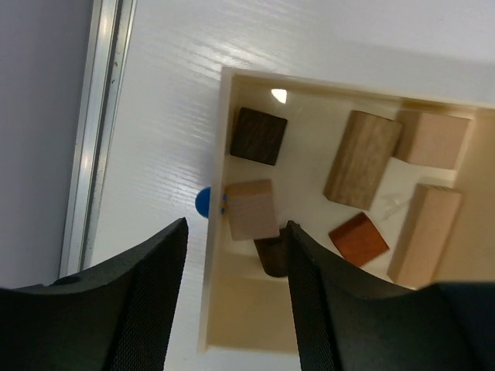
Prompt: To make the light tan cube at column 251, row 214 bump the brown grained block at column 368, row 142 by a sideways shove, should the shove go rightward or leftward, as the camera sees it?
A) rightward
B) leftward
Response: A

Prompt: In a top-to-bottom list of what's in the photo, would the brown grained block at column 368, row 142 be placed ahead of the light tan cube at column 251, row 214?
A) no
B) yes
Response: B

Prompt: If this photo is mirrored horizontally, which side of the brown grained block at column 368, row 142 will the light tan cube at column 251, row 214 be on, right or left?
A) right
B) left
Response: A

